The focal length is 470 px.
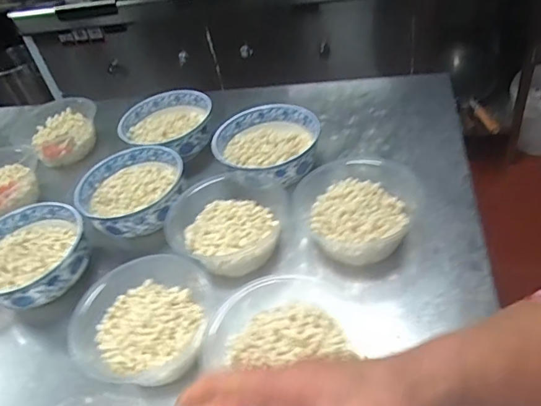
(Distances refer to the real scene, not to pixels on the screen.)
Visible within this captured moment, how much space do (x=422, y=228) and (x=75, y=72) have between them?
68.09 inches

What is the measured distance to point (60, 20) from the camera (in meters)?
1.788

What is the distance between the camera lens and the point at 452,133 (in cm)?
84.4

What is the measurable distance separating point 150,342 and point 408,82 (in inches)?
28.24

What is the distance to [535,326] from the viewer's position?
0.313 meters

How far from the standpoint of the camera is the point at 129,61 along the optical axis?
6.172 ft

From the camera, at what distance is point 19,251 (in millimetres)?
692

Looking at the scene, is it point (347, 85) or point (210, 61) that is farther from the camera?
point (210, 61)

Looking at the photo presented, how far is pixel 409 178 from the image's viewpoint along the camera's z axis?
697 millimetres

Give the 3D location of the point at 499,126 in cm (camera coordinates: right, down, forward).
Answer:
(83.1, -27.7, 172.0)

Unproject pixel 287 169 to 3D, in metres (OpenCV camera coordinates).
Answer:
(0.026, -0.050, 0.720)

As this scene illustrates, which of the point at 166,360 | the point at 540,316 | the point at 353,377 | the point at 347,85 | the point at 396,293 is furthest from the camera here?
the point at 347,85

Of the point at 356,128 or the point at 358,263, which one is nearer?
the point at 358,263

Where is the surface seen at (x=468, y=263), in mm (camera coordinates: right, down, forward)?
(257, 78, 616)

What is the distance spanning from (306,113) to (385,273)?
0.312 m

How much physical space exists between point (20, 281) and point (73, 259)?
0.079 metres

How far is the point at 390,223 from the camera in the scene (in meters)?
0.629

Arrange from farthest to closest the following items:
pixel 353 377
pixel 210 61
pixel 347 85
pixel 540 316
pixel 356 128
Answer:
pixel 210 61, pixel 347 85, pixel 356 128, pixel 540 316, pixel 353 377

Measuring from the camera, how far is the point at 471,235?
65.0 cm

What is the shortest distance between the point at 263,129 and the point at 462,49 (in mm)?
1411

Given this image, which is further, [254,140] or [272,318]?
[254,140]

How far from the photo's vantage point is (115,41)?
1835mm

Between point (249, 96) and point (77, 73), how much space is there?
1224 millimetres
